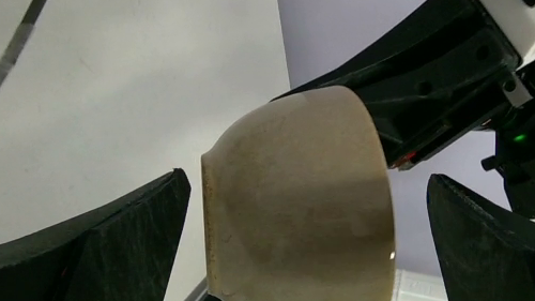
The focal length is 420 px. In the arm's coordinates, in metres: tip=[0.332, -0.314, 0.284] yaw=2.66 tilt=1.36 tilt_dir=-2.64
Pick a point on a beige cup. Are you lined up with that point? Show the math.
Beige cup: pixel (299, 208)
Spot straight below the gripper: (306, 180)
Gap right in the image ≈ -0.007 m
Gap up in the image ≈ -0.009 m
Image right, in the arm's axes = (cos(yaw), sin(yaw)) = (cos(2.66), sin(2.66)) = (-0.886, 0.463)
Image up, in the arm's axes = (-sin(yaw), cos(yaw)) = (-0.463, -0.886)
Move = gap right · image right + gap up · image up = -0.007 · (-0.886, 0.463) + (-0.009) · (-0.463, -0.886) = (0.010, 0.005) m
New position = tip + move = (0.332, -0.314) + (0.010, 0.005) = (0.342, -0.309) m
Distance to move = √(0.010² + 0.005²) = 0.011 m
Lined up (within 0.02 m)? 0.011 < 0.02, so yes
